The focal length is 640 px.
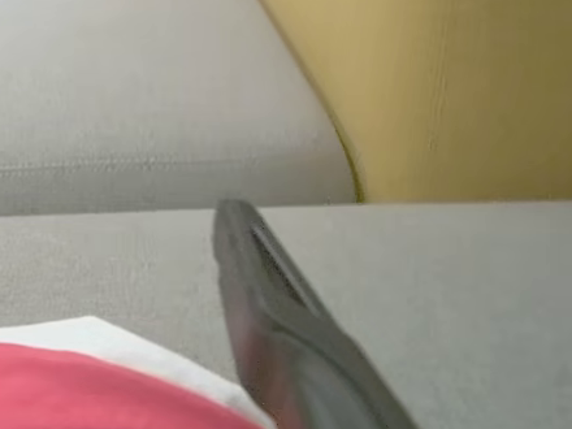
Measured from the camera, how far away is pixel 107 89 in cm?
65.4

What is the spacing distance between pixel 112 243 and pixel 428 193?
299 millimetres

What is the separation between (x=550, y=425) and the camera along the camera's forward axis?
29.1 centimetres

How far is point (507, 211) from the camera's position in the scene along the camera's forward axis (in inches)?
18.59

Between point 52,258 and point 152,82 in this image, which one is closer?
point 52,258

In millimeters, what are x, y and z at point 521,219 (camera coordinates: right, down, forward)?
(138, 1, 457)

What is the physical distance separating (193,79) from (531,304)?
43.2 cm

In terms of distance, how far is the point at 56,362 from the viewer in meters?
0.207

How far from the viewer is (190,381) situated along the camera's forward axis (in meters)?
0.217

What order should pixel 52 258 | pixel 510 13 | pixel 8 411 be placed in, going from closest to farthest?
1. pixel 8 411
2. pixel 52 258
3. pixel 510 13

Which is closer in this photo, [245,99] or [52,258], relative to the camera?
[52,258]

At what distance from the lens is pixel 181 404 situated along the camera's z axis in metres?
0.206

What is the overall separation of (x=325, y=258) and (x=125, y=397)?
0.200 metres

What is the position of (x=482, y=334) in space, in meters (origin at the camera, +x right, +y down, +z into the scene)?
(0.084, 0.054, 0.336)

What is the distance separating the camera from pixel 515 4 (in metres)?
0.504

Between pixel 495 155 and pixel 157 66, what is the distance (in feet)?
1.152

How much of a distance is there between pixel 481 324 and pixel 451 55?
0.256 metres

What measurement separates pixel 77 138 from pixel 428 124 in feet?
0.990

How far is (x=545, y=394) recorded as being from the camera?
0.305 metres

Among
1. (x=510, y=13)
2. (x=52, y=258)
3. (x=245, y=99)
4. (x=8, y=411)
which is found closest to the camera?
(x=8, y=411)

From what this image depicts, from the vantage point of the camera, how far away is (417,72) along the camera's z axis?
55.5 centimetres

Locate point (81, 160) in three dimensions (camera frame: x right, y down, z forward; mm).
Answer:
(-185, -49, 575)
